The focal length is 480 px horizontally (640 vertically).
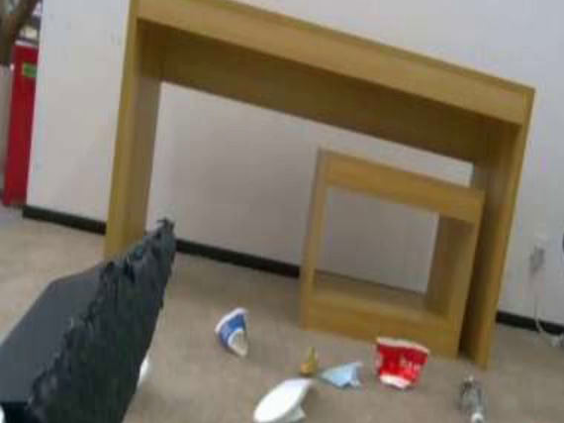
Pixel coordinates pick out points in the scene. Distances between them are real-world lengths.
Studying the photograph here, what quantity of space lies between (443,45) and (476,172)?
1.735 ft

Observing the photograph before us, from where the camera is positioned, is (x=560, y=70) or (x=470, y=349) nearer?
(x=470, y=349)

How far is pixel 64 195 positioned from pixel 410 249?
61.20 inches

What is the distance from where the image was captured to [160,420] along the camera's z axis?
3.254ft

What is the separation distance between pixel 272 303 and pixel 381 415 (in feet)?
2.382

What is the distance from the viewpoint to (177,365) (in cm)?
123.0

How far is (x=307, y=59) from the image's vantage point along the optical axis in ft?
5.081

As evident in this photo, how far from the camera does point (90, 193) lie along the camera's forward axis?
2.187 m

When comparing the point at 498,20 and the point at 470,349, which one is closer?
the point at 470,349

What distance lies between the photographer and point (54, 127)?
216.9 centimetres

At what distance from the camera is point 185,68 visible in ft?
6.100

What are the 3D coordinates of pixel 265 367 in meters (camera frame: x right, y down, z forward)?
(-0.043, 0.322, 1.308)

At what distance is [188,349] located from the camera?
132.4 centimetres

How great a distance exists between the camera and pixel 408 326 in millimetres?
1620

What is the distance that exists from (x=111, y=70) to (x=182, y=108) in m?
0.314

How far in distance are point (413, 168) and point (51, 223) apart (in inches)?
64.37

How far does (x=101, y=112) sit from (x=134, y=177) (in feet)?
1.893

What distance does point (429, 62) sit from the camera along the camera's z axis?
154.2cm

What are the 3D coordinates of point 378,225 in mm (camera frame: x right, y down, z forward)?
(451, 50, 2188)

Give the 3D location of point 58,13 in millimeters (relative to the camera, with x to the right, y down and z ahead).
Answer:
(-930, -621, 2137)
